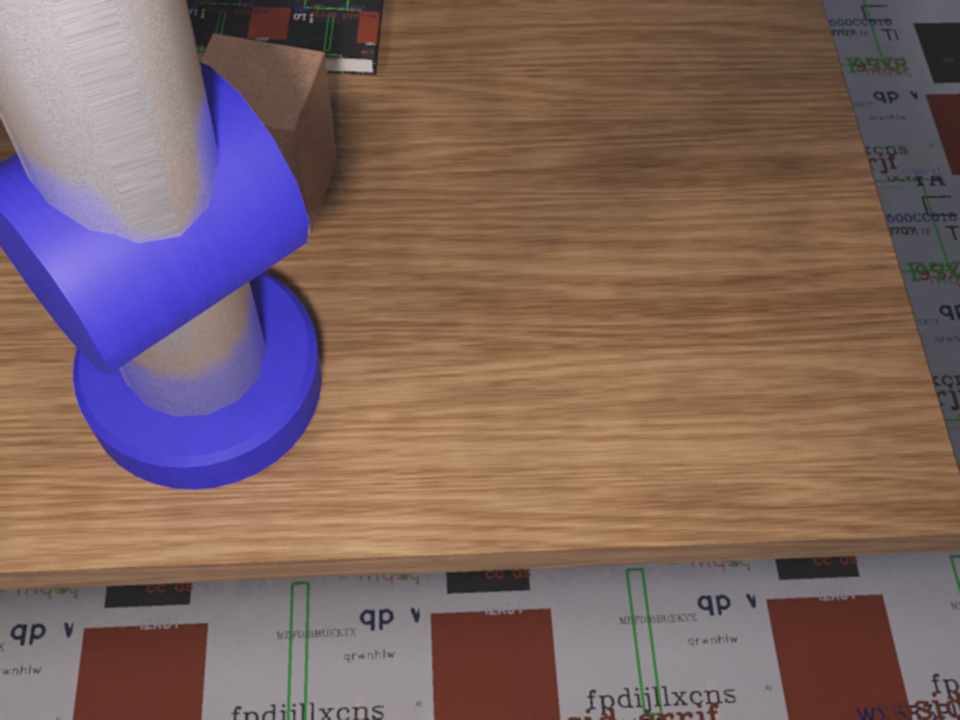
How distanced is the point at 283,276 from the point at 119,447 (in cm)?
14.7

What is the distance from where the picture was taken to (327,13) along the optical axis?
2.450 feet

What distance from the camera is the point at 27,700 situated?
1.138m

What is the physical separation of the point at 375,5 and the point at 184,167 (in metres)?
0.368

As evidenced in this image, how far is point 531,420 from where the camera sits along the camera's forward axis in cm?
61.5

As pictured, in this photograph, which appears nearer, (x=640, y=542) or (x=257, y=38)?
(x=640, y=542)

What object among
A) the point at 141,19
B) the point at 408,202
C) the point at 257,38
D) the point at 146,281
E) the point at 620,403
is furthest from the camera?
the point at 257,38

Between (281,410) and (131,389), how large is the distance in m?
0.078

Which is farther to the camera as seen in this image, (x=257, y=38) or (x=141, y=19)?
(x=257, y=38)

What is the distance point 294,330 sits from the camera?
1.964 ft

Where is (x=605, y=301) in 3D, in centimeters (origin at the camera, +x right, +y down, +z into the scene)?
(7.3, -3.4, 65.6)

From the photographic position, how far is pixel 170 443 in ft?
1.847

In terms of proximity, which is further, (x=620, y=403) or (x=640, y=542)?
(x=620, y=403)

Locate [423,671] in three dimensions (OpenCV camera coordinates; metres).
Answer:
(-0.058, 0.320, 1.165)

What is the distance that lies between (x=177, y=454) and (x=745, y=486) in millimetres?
293

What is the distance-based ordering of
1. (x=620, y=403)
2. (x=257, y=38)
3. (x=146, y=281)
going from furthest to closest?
1. (x=257, y=38)
2. (x=620, y=403)
3. (x=146, y=281)

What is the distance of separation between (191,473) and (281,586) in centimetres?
66.8

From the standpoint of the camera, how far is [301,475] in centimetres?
59.5

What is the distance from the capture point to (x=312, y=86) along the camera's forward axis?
61.4cm

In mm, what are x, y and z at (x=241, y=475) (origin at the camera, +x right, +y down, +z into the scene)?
(-123, 59, 583)

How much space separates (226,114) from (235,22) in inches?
12.20

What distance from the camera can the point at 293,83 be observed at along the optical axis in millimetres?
612

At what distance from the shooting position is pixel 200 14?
0.743 meters
